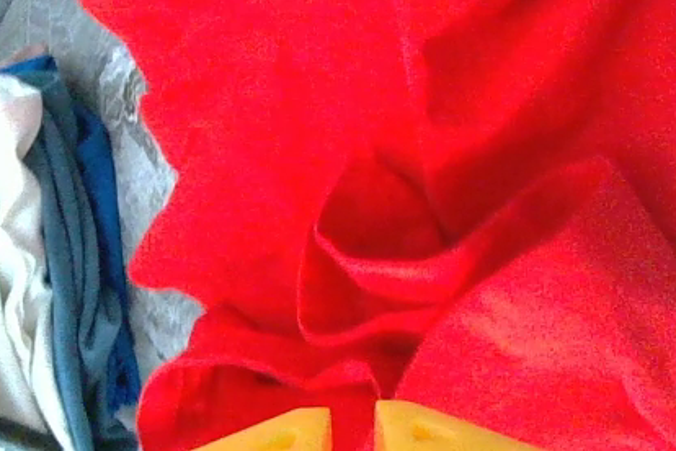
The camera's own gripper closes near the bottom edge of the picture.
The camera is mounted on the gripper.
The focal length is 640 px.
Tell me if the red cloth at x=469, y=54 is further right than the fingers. yes
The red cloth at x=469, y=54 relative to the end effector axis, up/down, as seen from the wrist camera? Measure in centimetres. up: 4.2
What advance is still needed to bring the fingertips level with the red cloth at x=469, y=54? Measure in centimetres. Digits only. 5.9
